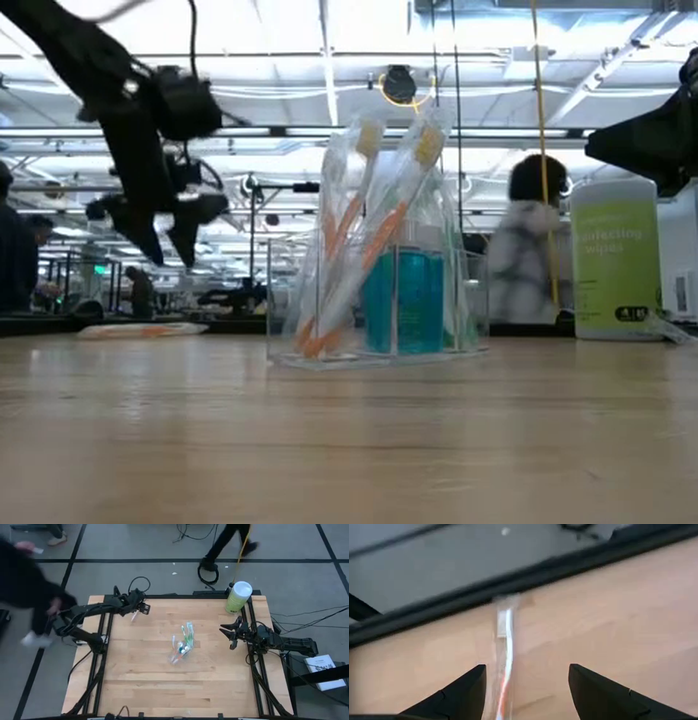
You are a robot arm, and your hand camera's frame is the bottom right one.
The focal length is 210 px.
Work out how far left or right the black frame rail seen at x=493, y=581 is from the claw. Measure in mm. Positive means right.
-28

does the toothbrush seen at x=505, y=656 fall within 300 mm of gripper tips
Yes.

How far must the jaws travel forward to reach the level of the black frame rail seen at x=493, y=581 in mm?
156

